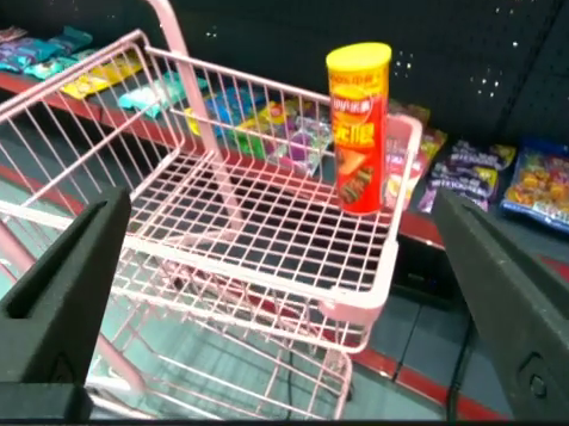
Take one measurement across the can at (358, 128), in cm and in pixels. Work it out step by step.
Real size ≈ 6.1 cm
Edge pixels: (332, 128), (384, 128)
Apparent size = 384 − 332 = 52 px
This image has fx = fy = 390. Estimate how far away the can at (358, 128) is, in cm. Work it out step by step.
Distance = focal length × real size / apparent size = 390 × 6.1 / 52 = 45.8 cm
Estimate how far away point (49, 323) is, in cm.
7.8
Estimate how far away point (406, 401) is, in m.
0.922
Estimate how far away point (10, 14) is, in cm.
137.9
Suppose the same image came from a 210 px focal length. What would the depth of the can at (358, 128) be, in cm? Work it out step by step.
Distance = focal length × real size / apparent size = 210 × 6.1 / 52 = 24.6 cm
